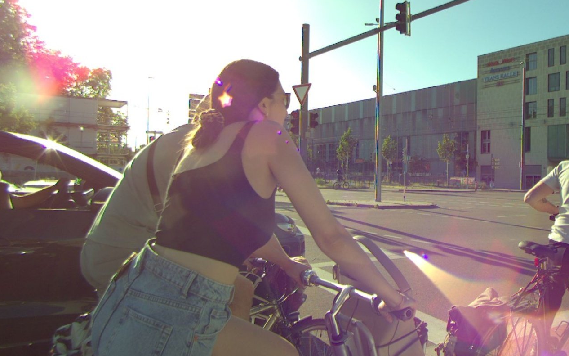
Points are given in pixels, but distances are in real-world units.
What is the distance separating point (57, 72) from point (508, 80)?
2592 inches

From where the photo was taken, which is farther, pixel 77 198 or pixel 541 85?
pixel 541 85

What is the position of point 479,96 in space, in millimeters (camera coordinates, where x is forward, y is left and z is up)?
(69853, -32064, 12749)

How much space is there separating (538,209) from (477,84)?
247 feet

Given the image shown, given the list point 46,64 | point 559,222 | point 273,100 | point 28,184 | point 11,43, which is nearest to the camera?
point 273,100

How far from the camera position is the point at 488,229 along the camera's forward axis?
33.3 feet

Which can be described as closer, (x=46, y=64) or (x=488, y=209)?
(x=488, y=209)

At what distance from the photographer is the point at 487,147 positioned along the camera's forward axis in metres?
68.6

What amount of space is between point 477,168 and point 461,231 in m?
66.5

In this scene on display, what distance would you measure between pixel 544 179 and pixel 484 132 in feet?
243

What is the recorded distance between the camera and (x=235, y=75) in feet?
3.93

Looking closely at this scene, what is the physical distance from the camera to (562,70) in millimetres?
58716

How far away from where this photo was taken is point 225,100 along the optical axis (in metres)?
1.23

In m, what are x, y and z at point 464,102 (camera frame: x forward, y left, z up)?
(72.63, -30.62, 12.22)

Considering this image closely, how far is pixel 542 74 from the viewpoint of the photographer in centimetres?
6108

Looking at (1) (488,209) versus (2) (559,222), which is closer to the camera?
(2) (559,222)

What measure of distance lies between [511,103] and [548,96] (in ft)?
18.4

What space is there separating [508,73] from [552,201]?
238ft

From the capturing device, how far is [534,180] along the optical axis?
282 cm

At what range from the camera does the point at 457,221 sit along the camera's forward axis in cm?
1170

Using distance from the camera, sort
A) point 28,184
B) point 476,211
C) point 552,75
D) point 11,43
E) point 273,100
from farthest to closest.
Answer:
point 552,75 > point 11,43 > point 476,211 > point 28,184 > point 273,100

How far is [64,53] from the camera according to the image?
65498 millimetres

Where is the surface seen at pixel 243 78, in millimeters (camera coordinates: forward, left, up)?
(1188, 107, 258)
